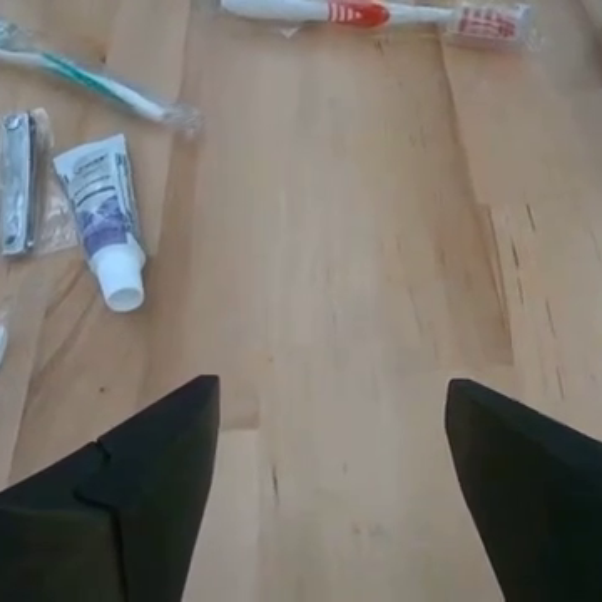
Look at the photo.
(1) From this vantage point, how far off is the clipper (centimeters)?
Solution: 25.6
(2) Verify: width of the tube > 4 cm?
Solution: No.
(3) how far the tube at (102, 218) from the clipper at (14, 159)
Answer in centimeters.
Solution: 7.3
